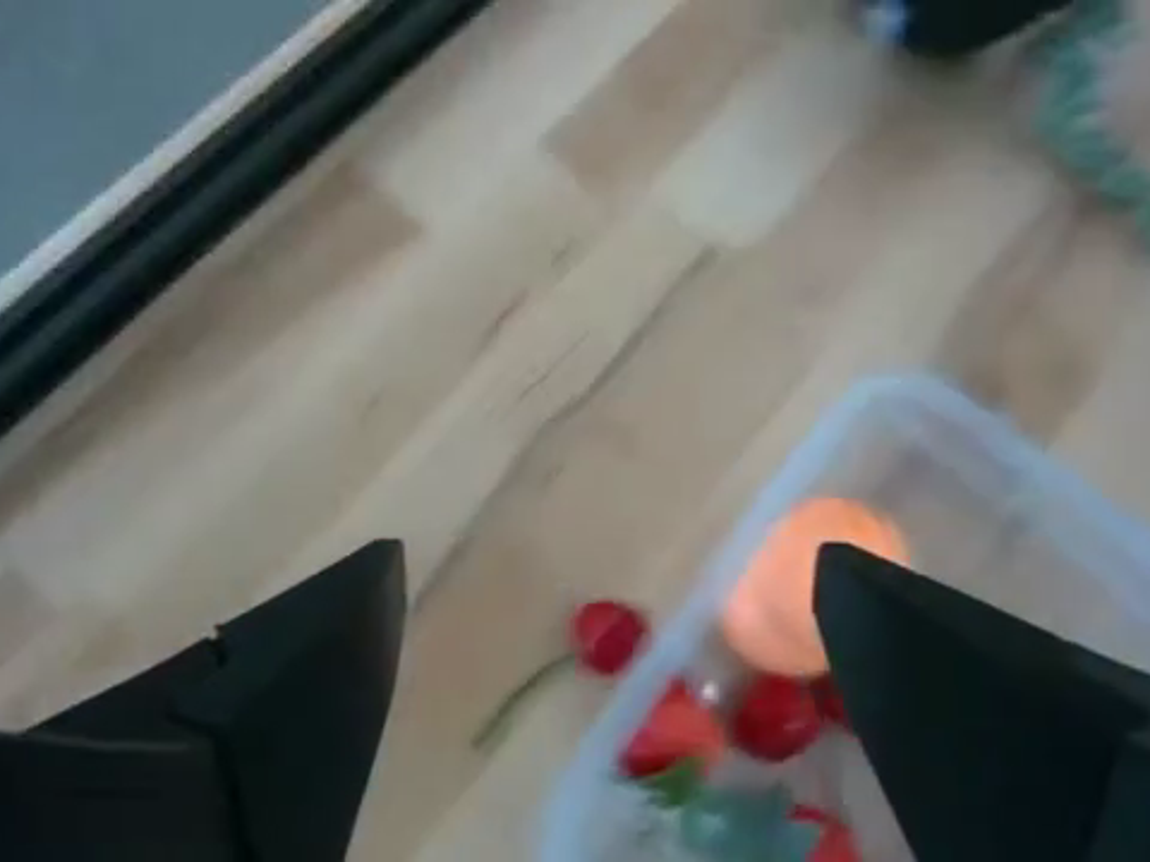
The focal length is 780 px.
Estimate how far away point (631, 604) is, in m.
0.285
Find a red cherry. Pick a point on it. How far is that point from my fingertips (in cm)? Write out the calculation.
Where the fingertips would meet: pixel (615, 573), depth: about 11.0 cm
Red cherry: pixel (779, 721), depth: about 25.4 cm
Ahead = object depth - fingertip depth = 25.4 - 11.0 = 14.4 cm
Right of the fingertips: about 6.8 cm
Down from the fingertips: about 7.4 cm
Total distance = sqrt(ahead^2 + right^2 + down^2) = sqrt(14.4^2 + 6.8^2 + 7.4^2) = 17.6 cm
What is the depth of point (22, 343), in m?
0.275
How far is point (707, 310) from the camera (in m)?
0.328
